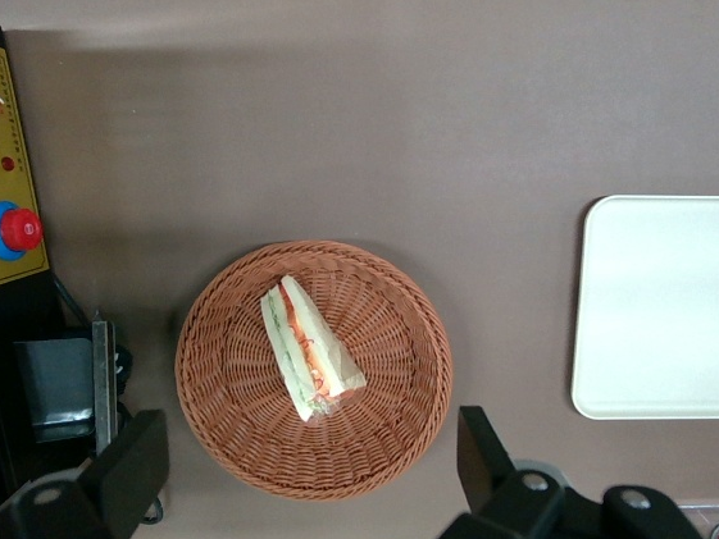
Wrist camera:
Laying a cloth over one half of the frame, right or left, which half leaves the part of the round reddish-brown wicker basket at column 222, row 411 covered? left
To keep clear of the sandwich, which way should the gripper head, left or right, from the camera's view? right
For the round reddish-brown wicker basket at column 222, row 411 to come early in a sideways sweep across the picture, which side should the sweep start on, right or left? left
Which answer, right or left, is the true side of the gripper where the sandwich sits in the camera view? left
